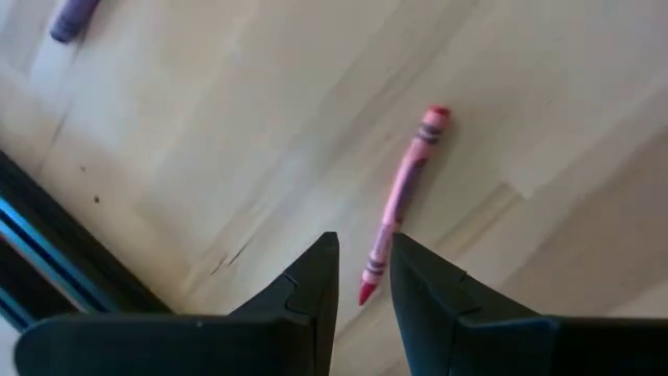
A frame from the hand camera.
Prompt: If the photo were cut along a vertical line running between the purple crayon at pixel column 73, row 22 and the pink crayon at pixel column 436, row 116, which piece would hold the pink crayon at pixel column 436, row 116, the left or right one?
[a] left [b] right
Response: b

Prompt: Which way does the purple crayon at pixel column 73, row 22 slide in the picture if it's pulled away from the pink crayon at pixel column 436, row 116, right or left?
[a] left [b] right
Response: a

